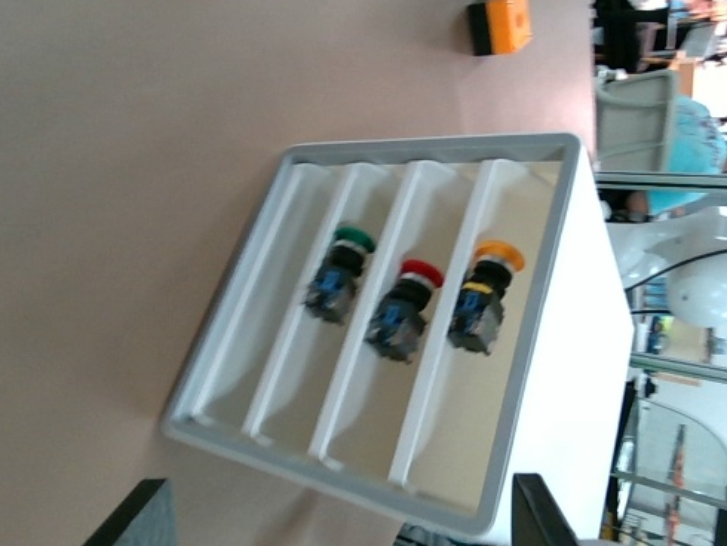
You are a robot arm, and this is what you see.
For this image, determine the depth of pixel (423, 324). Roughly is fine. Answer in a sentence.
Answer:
It's roughly 451 millimetres from the lens.
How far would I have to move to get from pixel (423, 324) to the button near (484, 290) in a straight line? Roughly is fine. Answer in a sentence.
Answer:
The distance is about 69 millimetres.
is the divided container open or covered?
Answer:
it's open at the top.
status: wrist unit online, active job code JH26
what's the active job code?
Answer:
JH26
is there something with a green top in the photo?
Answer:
yes, there is
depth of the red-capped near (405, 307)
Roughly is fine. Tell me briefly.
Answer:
439 millimetres.
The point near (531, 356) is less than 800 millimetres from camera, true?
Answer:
yes
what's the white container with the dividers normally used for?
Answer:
sorting and holding small items
